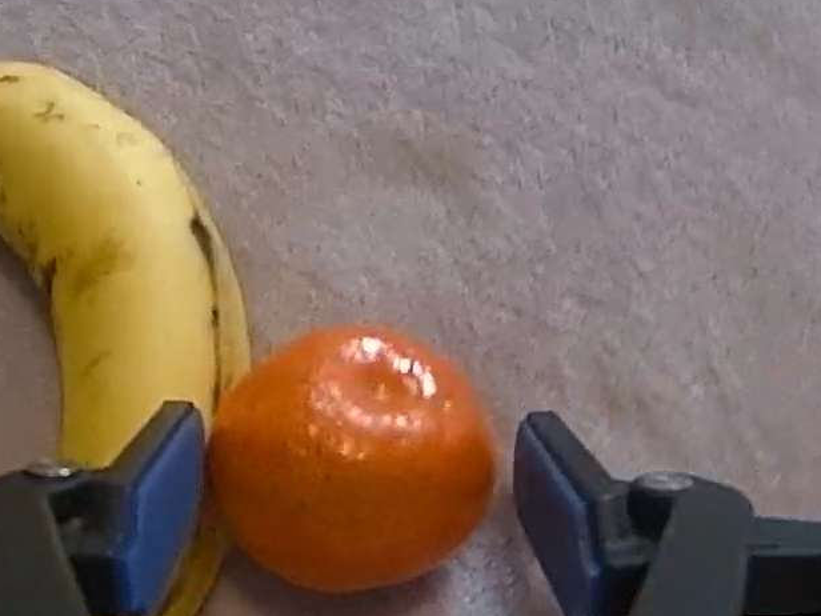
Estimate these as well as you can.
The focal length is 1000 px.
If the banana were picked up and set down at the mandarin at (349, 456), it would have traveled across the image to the right.
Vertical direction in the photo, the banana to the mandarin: down.
